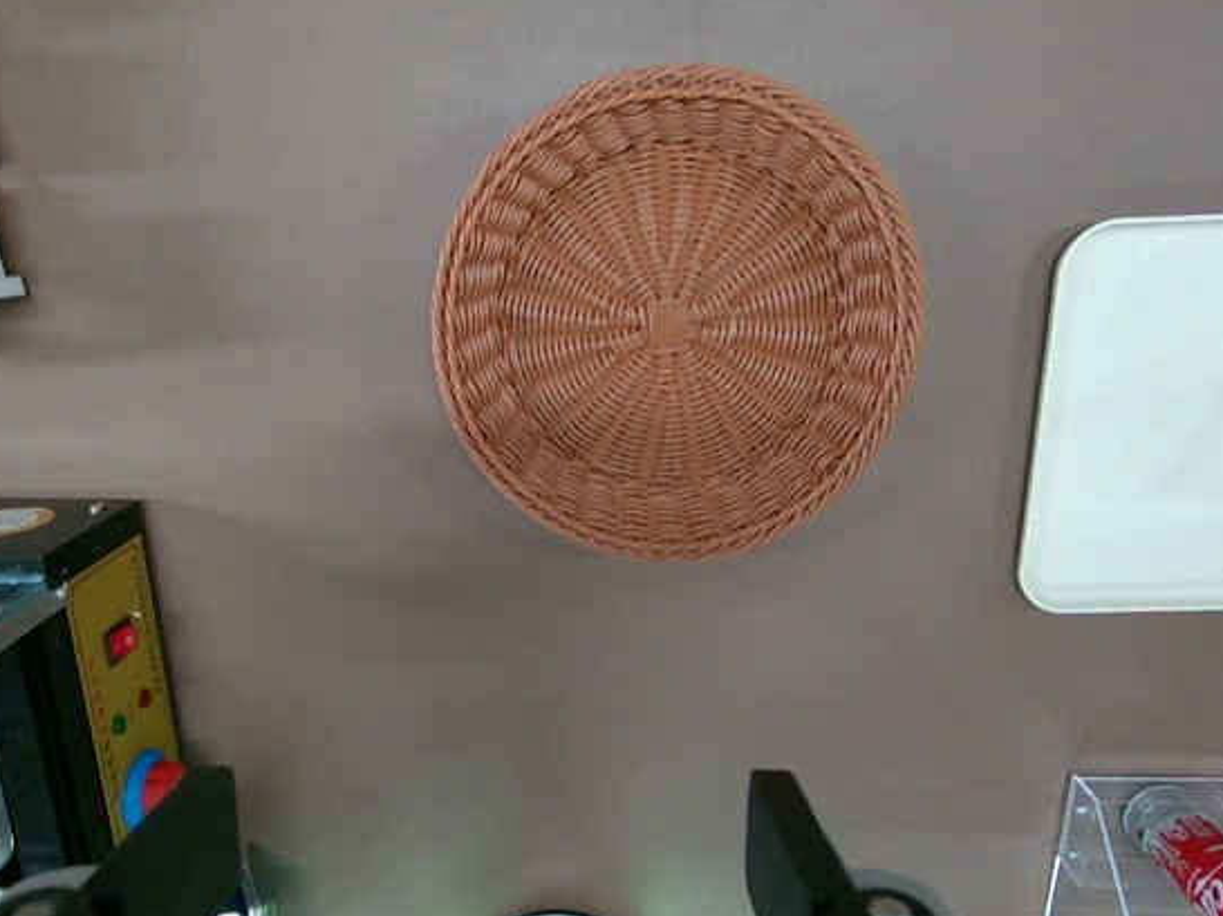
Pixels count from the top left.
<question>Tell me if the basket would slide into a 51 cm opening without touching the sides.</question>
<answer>yes</answer>
